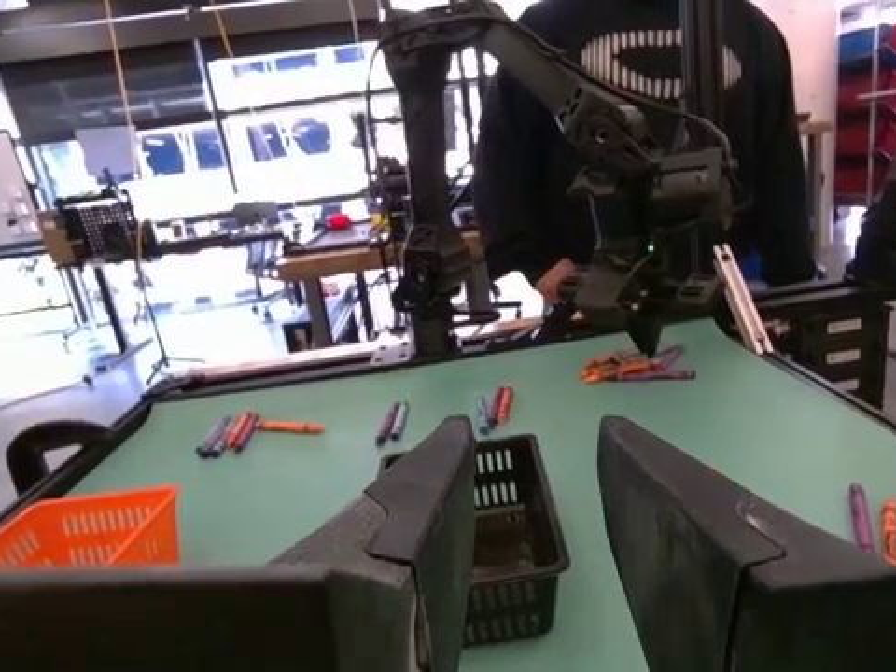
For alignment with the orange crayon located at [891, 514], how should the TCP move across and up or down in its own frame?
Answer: Move 25.9 cm to the right and 18.6 cm down.
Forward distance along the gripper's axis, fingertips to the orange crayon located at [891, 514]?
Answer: Close to 23.6 cm.
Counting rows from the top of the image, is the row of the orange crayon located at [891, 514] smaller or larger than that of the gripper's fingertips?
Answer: The row number is larger for the orange crayon located at [891, 514].
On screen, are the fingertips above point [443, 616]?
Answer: Yes.
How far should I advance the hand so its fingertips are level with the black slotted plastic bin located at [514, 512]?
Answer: Approx. 27.8 cm.
